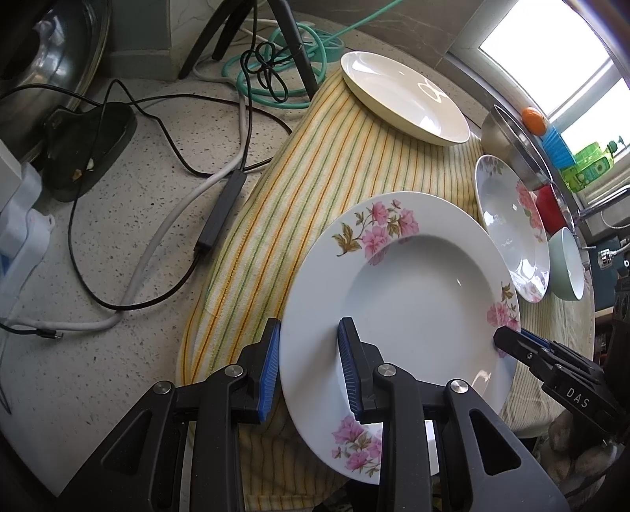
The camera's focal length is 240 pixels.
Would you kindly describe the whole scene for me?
A speckled countertop holds a striped cloth with dishes resting on it, including white ones decorated with pink flowers. Black and light-coloured cables run across the counter on the left, and a bright window is at the upper right. Black gripper parts reach in from the bottom of the view.
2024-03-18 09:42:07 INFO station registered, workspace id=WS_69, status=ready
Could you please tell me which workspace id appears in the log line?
The workspace id in the log line is WS_69.
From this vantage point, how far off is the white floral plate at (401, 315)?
15.0 cm from the camera.
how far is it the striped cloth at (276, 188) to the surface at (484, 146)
About 31.3 cm, straight-line.
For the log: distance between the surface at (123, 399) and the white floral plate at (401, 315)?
approx 21.4 cm
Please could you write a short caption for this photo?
A robot gripper reaches toward a floral plate on a kitchen counter.
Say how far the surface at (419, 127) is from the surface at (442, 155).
Around 6.6 cm.
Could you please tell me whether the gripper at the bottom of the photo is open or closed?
It is open.
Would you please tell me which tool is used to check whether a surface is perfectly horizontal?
A spirit level.
